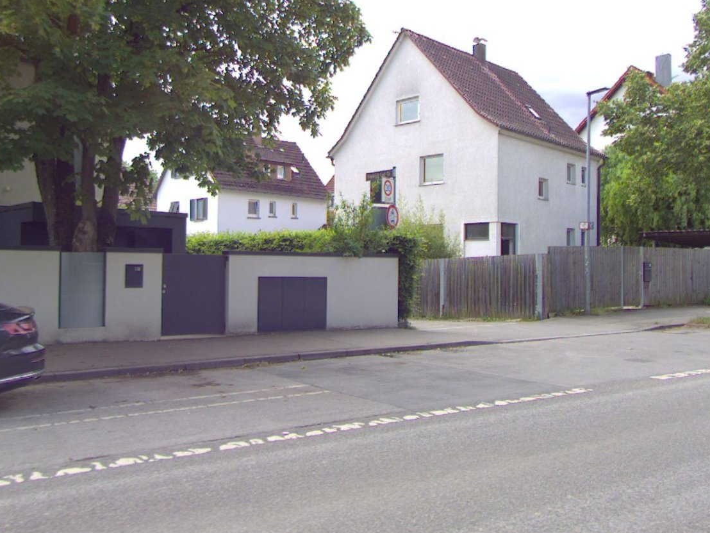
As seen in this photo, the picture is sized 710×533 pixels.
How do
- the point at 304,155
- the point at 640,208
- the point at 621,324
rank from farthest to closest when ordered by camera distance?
the point at 304,155 > the point at 640,208 > the point at 621,324

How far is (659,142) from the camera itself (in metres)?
19.1

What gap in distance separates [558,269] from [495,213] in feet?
18.8

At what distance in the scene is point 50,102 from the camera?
26.5 ft

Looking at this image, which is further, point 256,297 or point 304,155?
point 304,155

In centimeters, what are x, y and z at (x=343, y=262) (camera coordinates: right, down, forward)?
(-28, -8, 1403)

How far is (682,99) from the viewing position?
2151 centimetres

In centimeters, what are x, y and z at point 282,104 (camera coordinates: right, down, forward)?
(-142, -304, 1223)

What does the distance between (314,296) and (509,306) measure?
26.2ft

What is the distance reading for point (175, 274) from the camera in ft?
38.3

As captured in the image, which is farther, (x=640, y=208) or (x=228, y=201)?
(x=228, y=201)

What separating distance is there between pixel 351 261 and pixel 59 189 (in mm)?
6320

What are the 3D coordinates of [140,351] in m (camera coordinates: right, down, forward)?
(-3.31, 1.28, 9.46)

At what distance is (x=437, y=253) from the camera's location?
21062 millimetres

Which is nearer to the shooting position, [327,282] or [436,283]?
[327,282]

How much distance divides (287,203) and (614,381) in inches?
1321

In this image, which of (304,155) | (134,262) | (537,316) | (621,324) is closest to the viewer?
(134,262)

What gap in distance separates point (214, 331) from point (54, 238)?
3.44m

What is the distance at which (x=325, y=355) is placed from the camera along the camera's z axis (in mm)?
10237

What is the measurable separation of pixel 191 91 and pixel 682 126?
50.6 feet

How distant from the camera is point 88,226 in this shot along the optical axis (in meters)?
10.6

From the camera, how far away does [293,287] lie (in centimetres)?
1323

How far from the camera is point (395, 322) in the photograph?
14910mm
